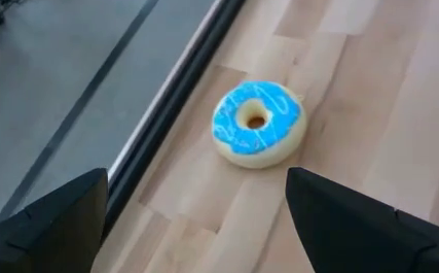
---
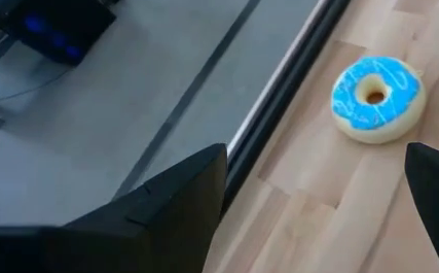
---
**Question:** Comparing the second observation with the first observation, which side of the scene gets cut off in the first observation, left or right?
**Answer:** Left.

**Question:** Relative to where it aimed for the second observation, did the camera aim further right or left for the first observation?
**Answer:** Right.

